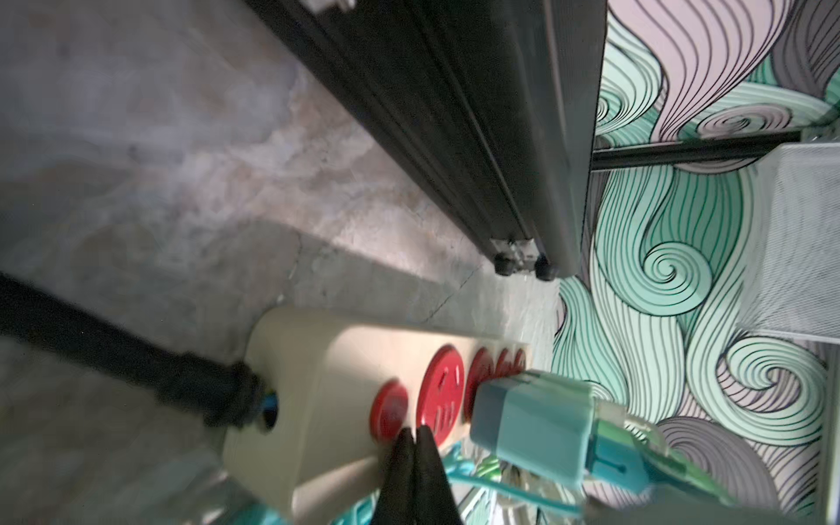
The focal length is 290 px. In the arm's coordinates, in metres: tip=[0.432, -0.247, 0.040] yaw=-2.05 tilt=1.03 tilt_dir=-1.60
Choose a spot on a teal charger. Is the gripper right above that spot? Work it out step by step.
Teal charger: pixel (532, 418)
Where the gripper would land: (343, 403)
Gap right in the picture: about 0.050 m
Gap up in the picture: about -0.011 m
Picture right, in the arm's axes = (cos(yaw), sin(yaw)) = (cos(-2.05), sin(-2.05)) = (-0.461, -0.887)
Picture up, in the arm's axes = (-sin(yaw), cos(yaw)) = (0.887, -0.461)
Move = gap right * picture right + gap up * picture up = 0.050 * (-0.461, -0.887) + (-0.011) * (0.887, -0.461) = (-0.033, -0.039) m
Target = tip + move = (0.432, -0.247) + (-0.033, -0.039) = (0.399, -0.286) m
Distance to move = sqrt((-0.033)^2 + (-0.039)^2) = 0.051 m
Lined up (within 0.02 m)? 0.051 >= 0.02, so no
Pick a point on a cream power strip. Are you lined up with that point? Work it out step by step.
Cream power strip: pixel (327, 372)
Where the gripper would land: (343, 403)
Gap right in the picture: about -0.031 m
Gap up in the picture: about 0.030 m
Picture right, in the arm's axes = (cos(yaw), sin(yaw)) = (cos(-2.05), sin(-2.05)) = (-0.461, -0.887)
Picture up, in the arm's axes = (-sin(yaw), cos(yaw)) = (0.887, -0.461)
Move = gap right * picture right + gap up * picture up = -0.031 * (-0.461, -0.887) + 0.030 * (0.887, -0.461) = (0.041, 0.014) m
Target = tip + move = (0.432, -0.247) + (0.041, 0.014) = (0.473, -0.233) m
Distance to move = sqrt(0.041^2 + 0.014^2) = 0.043 m
Lined up (within 0.02 m)? 0.043 >= 0.02, so no
